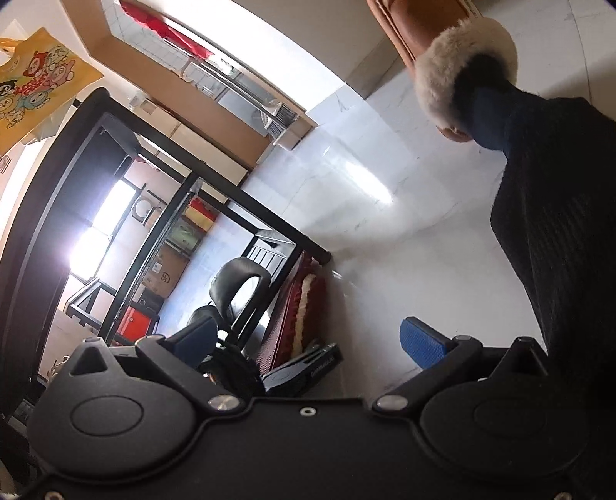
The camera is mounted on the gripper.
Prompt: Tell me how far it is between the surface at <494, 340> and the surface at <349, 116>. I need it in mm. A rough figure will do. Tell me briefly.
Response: The distance separating the surface at <494, 340> and the surface at <349, 116> is roughly 918 mm.

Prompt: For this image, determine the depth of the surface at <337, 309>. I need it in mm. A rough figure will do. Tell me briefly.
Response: The z-distance from the camera to the surface at <337, 309> is 371 mm.

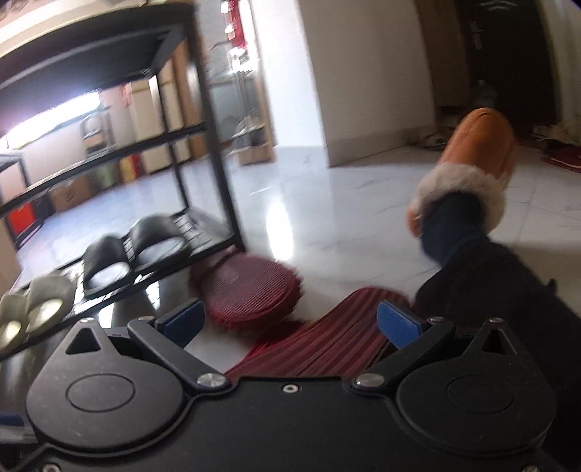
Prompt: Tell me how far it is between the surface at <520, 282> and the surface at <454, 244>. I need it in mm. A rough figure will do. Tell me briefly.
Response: The distance separating the surface at <520, 282> and the surface at <454, 244> is roughly 131 mm.

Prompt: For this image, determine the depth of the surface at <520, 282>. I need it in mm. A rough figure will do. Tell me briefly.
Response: The z-distance from the camera to the surface at <520, 282> is 172 mm.

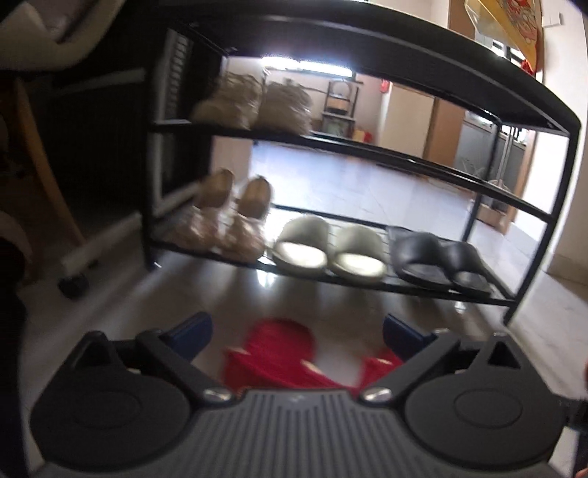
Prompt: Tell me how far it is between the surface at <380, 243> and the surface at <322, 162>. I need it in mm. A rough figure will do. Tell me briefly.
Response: The distance separating the surface at <380, 243> and the surface at <322, 162> is roughly 1832 mm.

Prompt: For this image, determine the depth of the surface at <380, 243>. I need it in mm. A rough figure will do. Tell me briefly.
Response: The z-distance from the camera to the surface at <380, 243> is 488 mm.

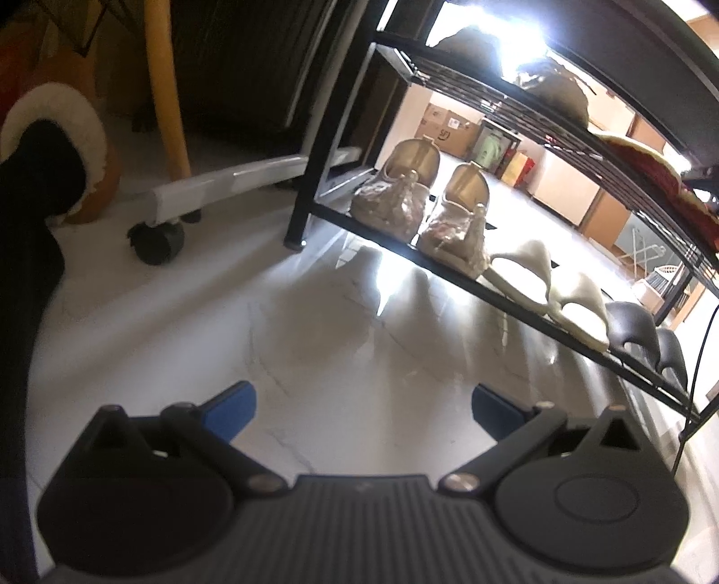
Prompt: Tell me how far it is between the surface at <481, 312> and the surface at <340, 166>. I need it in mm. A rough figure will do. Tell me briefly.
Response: The distance separating the surface at <481, 312> and the surface at <340, 166> is roughly 369 mm.

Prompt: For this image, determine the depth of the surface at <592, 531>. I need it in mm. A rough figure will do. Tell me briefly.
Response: The z-distance from the camera to the surface at <592, 531> is 37 mm.

